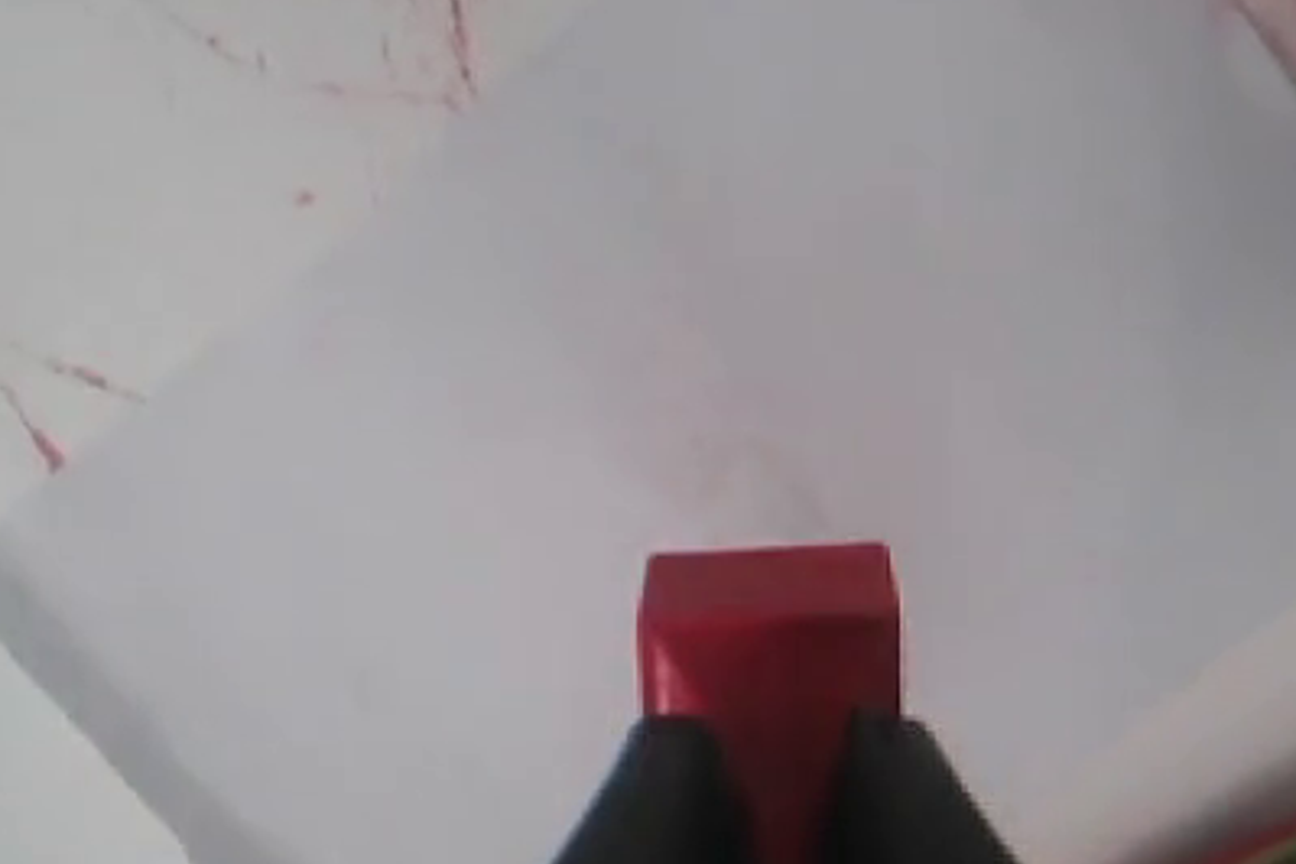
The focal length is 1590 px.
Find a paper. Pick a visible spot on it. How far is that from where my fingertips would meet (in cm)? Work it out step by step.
Where the fingertips would meet: pixel (778, 834), depth: about 12.0 cm
Paper: pixel (924, 222), depth: about 18.5 cm
Forward = object depth - fingertip depth = 18.5 - 12.0 = 6.5 cm
Right of the fingertips: about 1.8 cm
Down from the fingertips: about -5.3 cm
Total distance = sqrt(forward^2 + right^2 + down^2) = sqrt(6.5^2 + 1.8^2 + (-5.3)^2) = 8.6 cm
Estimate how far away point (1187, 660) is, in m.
0.197
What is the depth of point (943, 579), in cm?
19.3
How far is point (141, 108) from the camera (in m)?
0.176
